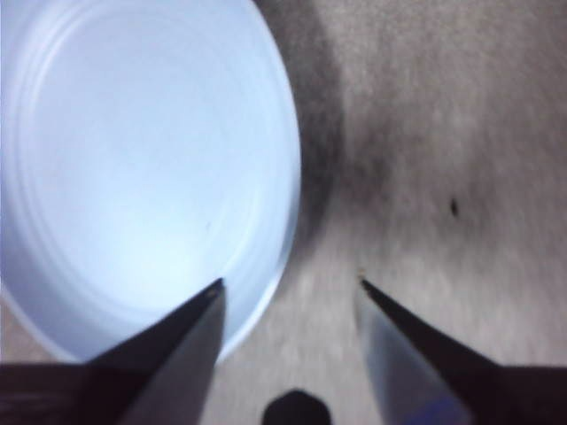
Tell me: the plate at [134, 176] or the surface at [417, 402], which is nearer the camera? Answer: The surface at [417, 402].
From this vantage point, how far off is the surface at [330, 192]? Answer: 0.161 metres.
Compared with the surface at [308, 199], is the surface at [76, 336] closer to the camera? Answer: No.
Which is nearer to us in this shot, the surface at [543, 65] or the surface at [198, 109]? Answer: The surface at [543, 65].
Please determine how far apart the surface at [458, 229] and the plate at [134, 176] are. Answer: 0.141 metres.
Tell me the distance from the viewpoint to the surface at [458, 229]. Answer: 0.144 metres.
